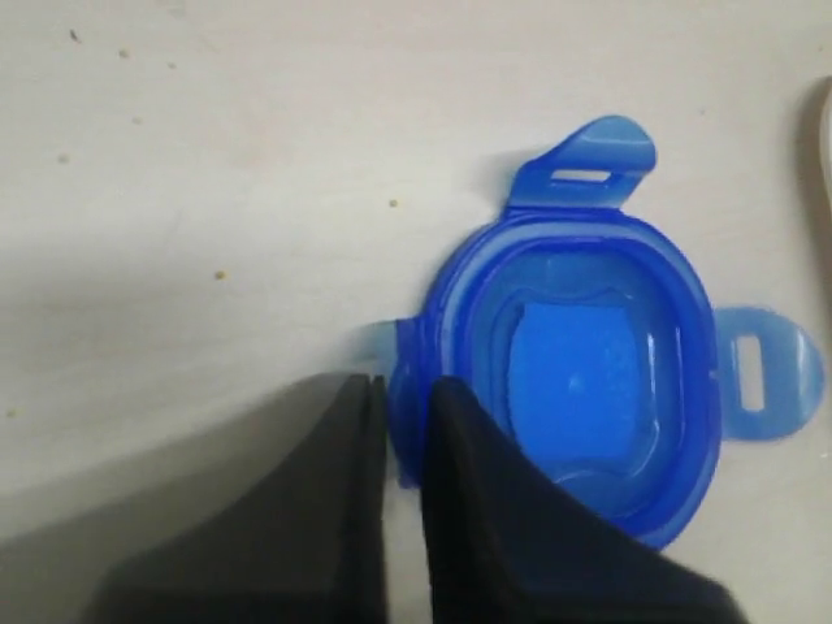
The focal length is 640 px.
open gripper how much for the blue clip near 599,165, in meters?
I'd put it at 0.029 meters.
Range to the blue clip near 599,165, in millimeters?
I'd estimate 144 millimeters.
